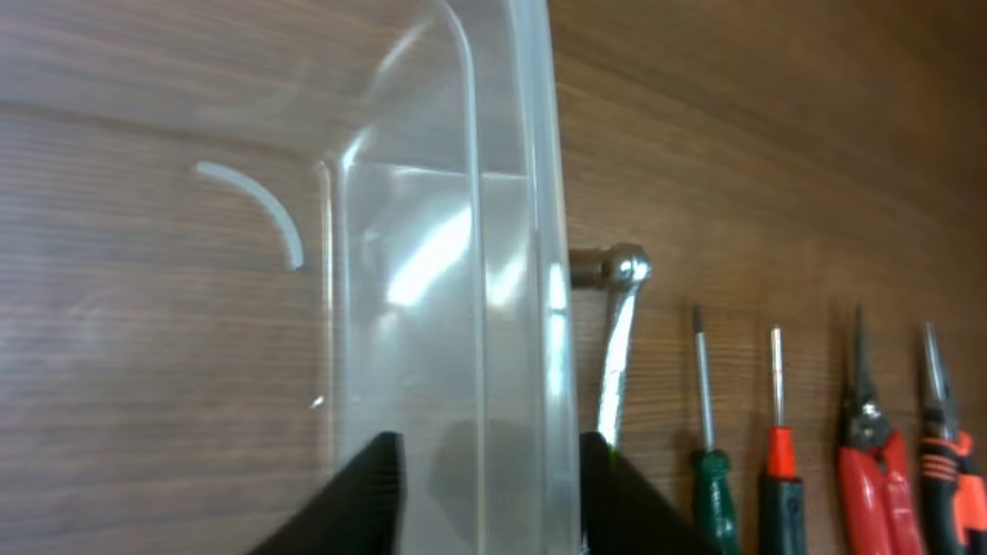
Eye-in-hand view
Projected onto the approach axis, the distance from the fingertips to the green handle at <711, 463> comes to 8.8 cm.
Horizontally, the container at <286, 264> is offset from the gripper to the left.
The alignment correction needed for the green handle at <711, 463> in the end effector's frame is 9.5 cm to the right and 9.5 cm down.
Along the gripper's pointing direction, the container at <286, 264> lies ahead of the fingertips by 6.7 cm.
